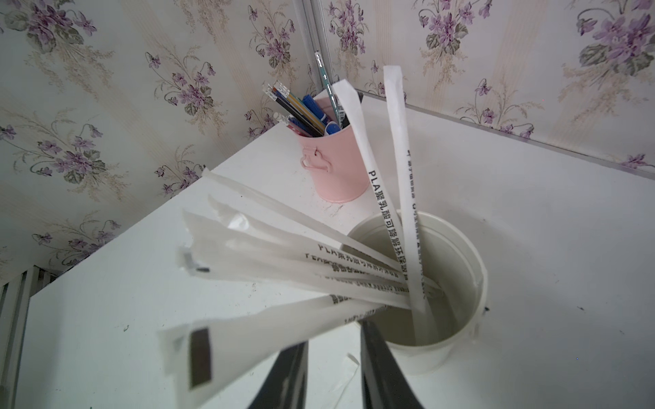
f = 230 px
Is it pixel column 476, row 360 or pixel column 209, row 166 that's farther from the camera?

pixel column 209, row 166

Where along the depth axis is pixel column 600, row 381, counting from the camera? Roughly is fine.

approximately 181 millimeters

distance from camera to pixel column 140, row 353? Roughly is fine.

approximately 280 millimeters

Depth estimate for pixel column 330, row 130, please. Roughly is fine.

approximately 271 millimeters

